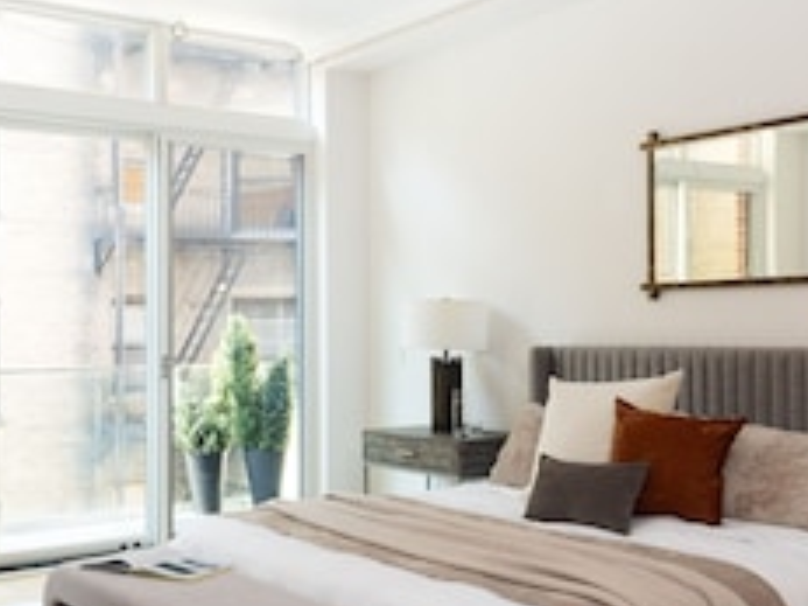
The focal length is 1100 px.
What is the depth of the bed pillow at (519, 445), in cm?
480.5
